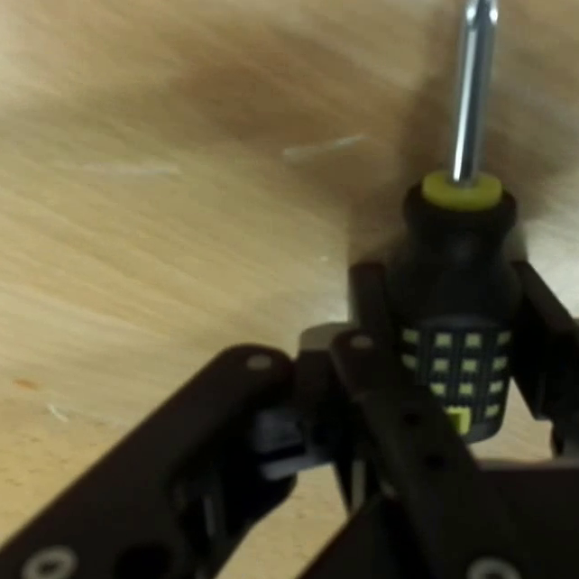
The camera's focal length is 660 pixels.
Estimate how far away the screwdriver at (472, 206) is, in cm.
14.1
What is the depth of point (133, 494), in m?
0.086
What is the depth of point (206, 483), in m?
0.098
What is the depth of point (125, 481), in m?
0.088
